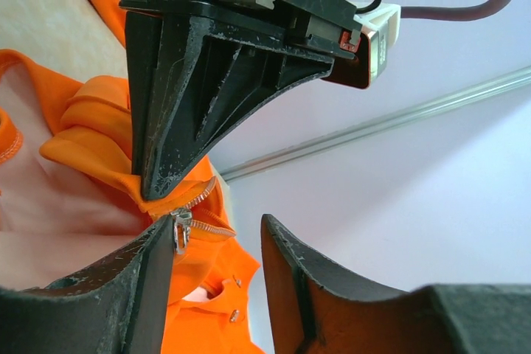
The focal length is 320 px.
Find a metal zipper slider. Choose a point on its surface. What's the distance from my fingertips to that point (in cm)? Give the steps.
Where the fingertips would meet: pixel (218, 223), depth ≈ 14.9 cm
Metal zipper slider: pixel (181, 214), depth ≈ 16.4 cm
Ahead = object depth − fingertip depth = 16.4 − 14.9 = 1.5 cm
Right of the fingertips ≈ -1.9 cm
Down from the fingertips ≈ -0.2 cm
Straight-line distance = √(ahead² + right² + down²) = √(1.5² + (-1.9)² + (-0.2)²) = 2.4 cm
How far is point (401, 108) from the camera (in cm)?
79.7
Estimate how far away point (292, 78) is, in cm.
16.6
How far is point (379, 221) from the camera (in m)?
0.717
